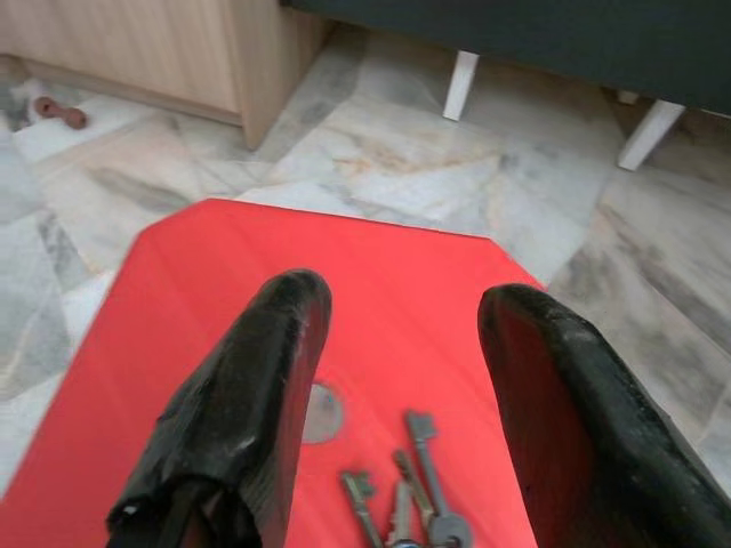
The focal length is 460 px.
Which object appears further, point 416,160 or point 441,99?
point 441,99

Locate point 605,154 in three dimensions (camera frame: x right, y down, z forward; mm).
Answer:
(543, -249, 1026)

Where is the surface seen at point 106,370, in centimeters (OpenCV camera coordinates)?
(-13.5, 5.5, 24.4)

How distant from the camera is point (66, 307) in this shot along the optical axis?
0.741m

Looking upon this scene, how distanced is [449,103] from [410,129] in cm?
10.3

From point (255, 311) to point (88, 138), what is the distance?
1046mm

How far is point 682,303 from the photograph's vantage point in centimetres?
83.2

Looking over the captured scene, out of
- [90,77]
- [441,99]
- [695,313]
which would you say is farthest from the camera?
[441,99]

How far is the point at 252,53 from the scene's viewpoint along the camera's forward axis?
0.816 meters

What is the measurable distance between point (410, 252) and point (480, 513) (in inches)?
5.93

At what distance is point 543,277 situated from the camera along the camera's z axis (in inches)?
33.12

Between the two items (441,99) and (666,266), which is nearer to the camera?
(666,266)

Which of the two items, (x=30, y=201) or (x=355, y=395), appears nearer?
(x=355, y=395)

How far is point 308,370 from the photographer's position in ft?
0.266

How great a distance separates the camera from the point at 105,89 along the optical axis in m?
0.965

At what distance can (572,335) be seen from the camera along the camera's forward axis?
7.0 cm

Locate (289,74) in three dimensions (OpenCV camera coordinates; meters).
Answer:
(-0.156, -0.412, 0.996)

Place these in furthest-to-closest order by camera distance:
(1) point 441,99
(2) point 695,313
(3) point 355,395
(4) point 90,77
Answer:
(1) point 441,99 > (4) point 90,77 > (2) point 695,313 > (3) point 355,395

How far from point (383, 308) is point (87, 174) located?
840 mm

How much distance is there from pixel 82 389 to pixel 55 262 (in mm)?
667

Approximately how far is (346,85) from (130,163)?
1.669 ft

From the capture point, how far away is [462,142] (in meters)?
1.016

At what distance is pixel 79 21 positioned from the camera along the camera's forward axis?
81.5 cm
